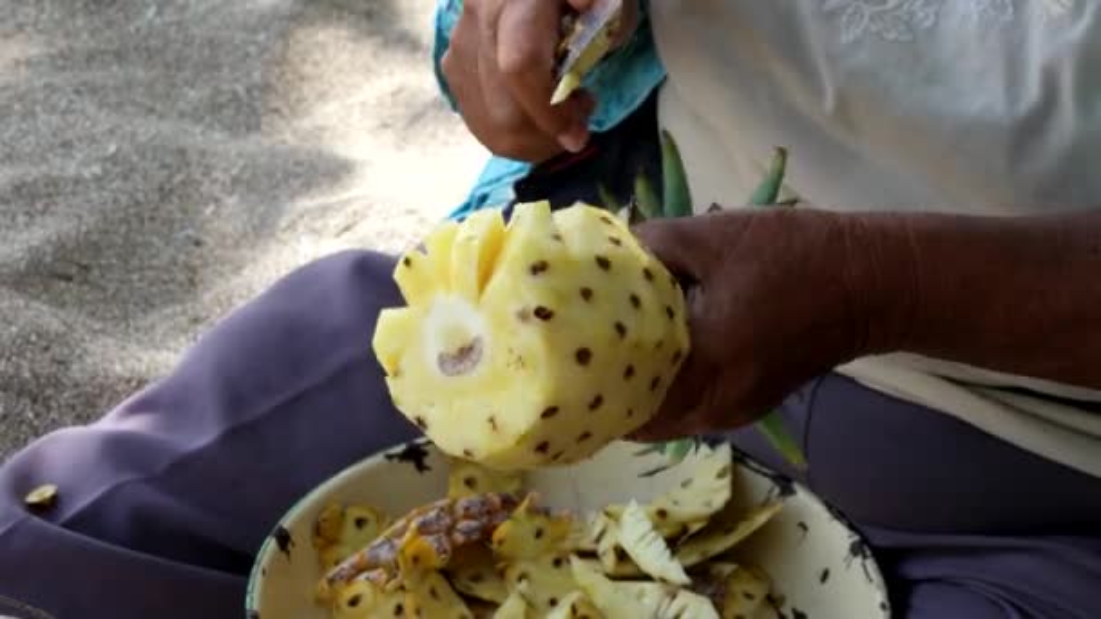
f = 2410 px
Q1. Can you estimate how wide the pineapple leaf at (674,180) actually is? Reply in plain English.
A1. I'd say 1.1cm.

Q2. check: width of the pineapple at (533,335) < 6.7cm?
A2. Nope

Q3. ok so the pineapple leaf at (674,180) and the pineapple at (533,335), which one is further away from the camera in this shot
Reply in plain English.
A3. the pineapple leaf

Q4. What's the as-the-crow-flies distance from the pineapple at (533,335) to the pineapple leaf at (674,180)? Reply in plain English.
A4. It's about 20.6cm.

